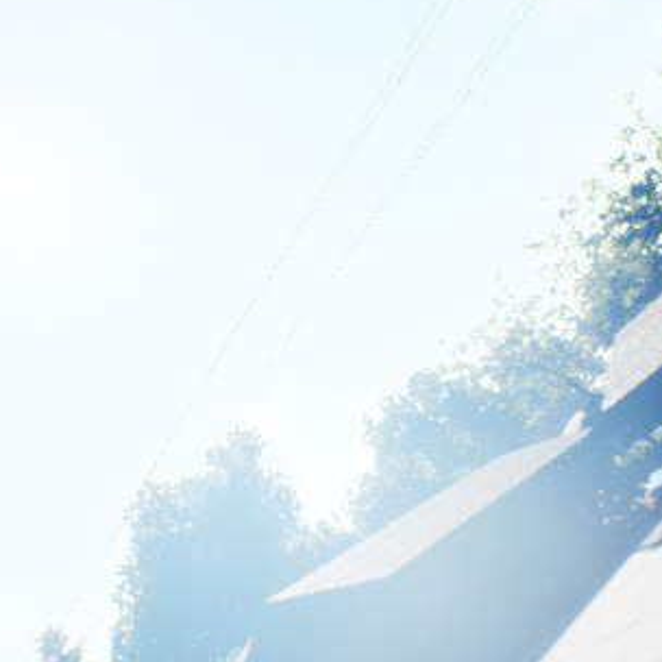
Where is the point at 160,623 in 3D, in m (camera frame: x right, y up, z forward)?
(-18.97, -32.45, 71.40)

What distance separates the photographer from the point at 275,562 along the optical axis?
74.4 m

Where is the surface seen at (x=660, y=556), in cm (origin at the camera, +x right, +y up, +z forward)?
(995, -710, 2211)

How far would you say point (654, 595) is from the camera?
1804cm

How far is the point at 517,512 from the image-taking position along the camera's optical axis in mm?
32600

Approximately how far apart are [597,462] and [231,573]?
153 ft

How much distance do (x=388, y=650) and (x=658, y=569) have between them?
9705 millimetres

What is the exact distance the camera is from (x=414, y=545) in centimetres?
2694

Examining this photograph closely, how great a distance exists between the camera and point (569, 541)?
33.0 meters

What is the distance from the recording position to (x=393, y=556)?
26515 millimetres

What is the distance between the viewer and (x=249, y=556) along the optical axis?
70620 millimetres

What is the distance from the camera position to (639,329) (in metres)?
29.0

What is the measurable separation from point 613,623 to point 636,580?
3517 mm

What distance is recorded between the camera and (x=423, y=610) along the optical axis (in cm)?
2522

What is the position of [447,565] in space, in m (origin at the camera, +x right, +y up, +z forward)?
(4.50, -9.51, 27.64)

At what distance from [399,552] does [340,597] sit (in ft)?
9.58
